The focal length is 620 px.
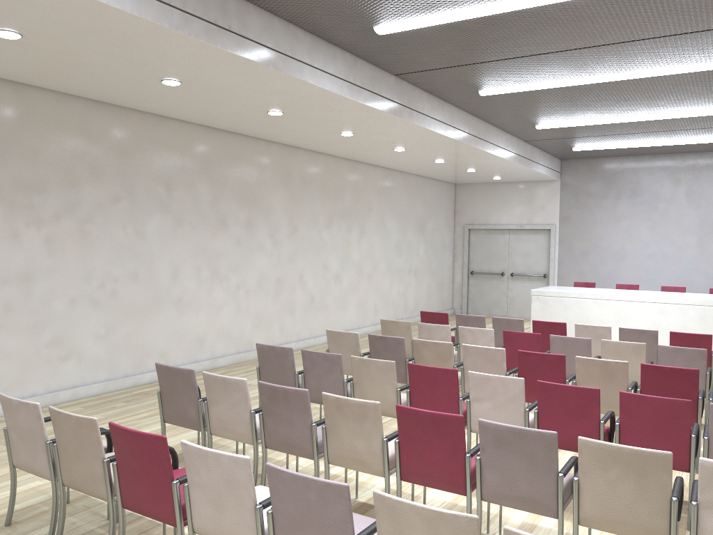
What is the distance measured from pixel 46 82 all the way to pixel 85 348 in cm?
302

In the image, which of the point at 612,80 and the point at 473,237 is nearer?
the point at 612,80

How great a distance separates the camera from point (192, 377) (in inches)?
188

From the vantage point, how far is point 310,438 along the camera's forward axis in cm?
424

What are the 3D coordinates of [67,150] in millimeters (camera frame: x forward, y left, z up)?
(7027, 3292, 1342)

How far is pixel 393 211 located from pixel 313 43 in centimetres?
756

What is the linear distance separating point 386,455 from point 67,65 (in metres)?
4.65

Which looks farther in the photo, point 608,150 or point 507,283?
point 507,283

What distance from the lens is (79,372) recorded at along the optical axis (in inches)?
286

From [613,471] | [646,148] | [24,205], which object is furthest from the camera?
[646,148]

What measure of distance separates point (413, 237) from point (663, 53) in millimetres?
8275

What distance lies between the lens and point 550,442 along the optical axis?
334 centimetres

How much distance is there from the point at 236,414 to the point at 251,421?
0.15m

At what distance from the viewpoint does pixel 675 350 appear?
628 centimetres

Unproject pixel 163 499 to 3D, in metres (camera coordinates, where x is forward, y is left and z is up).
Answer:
(3.22, 1.00, -1.20)

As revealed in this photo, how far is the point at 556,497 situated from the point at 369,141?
7.34 meters

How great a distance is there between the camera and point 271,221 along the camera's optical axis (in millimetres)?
10133

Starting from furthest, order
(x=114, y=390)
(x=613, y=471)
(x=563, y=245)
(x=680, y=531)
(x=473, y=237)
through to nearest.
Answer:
(x=473, y=237) > (x=563, y=245) > (x=114, y=390) > (x=680, y=531) > (x=613, y=471)

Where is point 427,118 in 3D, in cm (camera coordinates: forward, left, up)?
(868, -100, 211)

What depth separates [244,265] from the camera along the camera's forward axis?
31.6 ft

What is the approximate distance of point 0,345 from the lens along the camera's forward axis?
6.47m

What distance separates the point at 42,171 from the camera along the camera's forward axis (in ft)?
22.3

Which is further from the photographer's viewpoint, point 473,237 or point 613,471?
point 473,237
